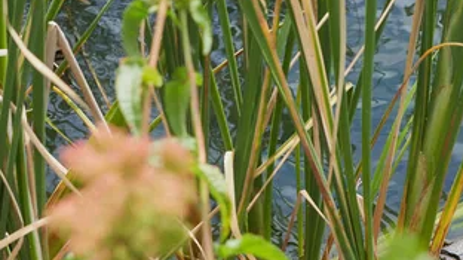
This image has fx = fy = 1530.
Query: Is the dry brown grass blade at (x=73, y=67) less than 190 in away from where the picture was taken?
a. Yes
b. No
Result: a.
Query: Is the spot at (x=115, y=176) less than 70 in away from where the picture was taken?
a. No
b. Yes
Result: b.
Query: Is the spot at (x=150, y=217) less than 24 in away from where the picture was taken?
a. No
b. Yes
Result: a.
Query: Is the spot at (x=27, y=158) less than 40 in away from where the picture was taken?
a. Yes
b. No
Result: b.
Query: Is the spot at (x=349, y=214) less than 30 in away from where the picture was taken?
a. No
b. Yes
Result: a.
